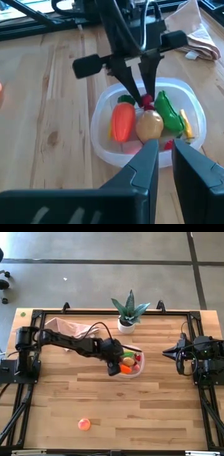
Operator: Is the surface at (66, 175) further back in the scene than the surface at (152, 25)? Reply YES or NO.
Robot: YES
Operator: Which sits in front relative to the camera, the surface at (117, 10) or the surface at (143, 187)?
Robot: The surface at (143, 187) is closer.
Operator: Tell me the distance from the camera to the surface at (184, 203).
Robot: Maybe 7.8 centimeters.
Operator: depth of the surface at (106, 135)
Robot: The camera is 36.7 centimeters from the surface at (106, 135).
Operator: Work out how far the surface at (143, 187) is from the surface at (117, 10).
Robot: Best guess: 22.3 centimeters.
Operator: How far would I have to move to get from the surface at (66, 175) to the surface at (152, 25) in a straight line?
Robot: Just about 26.5 centimeters.
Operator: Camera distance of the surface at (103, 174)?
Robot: Roughly 32.1 centimeters from the viewpoint.
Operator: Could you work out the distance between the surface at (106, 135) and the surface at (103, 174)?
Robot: Roughly 7.2 centimeters in a straight line.
